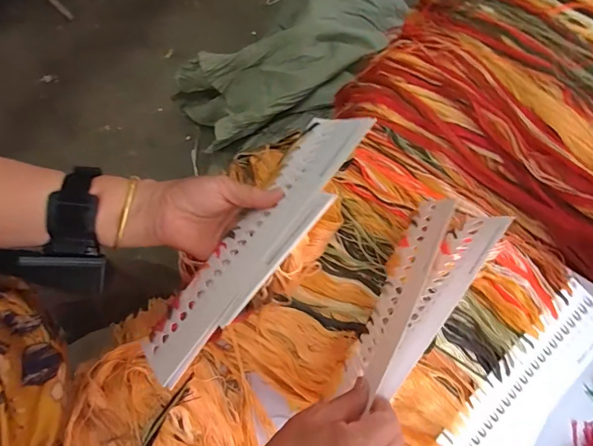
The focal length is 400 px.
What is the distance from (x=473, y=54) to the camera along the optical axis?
1.692ft

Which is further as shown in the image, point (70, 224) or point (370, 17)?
point (370, 17)

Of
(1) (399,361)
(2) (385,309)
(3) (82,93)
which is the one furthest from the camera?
(3) (82,93)

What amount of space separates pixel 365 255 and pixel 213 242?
19.8cm

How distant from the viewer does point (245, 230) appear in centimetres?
35.3

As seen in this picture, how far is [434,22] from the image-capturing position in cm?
56.5

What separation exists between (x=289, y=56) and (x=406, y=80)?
61.6 cm

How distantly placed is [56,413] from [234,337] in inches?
7.79

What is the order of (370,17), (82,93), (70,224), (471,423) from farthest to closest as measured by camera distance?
(82,93), (370,17), (471,423), (70,224)

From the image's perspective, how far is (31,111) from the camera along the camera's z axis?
1.374 metres

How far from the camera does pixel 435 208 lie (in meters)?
0.388

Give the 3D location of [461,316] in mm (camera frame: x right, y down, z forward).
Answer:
(195, 110, 469)

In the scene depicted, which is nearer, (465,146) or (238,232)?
(238,232)

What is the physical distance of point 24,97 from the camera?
137.1cm

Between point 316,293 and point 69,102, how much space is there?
1.307 m

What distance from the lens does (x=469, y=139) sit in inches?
21.30

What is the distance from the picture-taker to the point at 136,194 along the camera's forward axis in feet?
1.127

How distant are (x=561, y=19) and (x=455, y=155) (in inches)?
7.59

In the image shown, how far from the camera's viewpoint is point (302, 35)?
1080 millimetres

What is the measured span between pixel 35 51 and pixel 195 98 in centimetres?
61.4

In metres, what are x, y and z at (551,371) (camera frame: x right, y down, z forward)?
(0.293, 0.170, 0.454)

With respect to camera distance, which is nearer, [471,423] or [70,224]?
[70,224]

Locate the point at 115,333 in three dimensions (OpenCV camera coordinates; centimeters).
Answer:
(-24.5, 14.9, 53.4)
